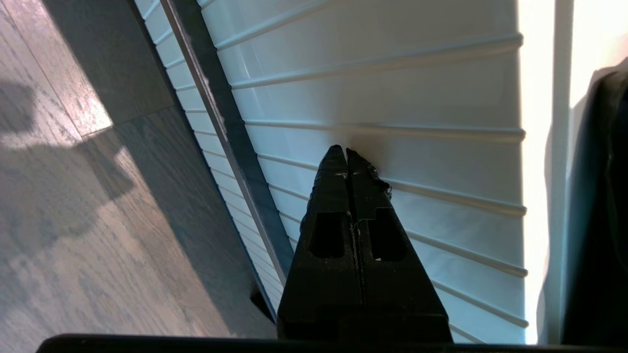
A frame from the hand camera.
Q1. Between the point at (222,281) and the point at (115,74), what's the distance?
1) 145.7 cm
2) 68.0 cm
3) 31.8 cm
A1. 3) 31.8 cm

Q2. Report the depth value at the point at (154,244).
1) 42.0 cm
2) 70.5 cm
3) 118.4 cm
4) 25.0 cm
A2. 1) 42.0 cm

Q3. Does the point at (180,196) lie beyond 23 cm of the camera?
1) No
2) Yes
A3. 2) Yes

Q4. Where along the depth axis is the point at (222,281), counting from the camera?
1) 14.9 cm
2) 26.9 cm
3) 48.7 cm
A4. 3) 48.7 cm

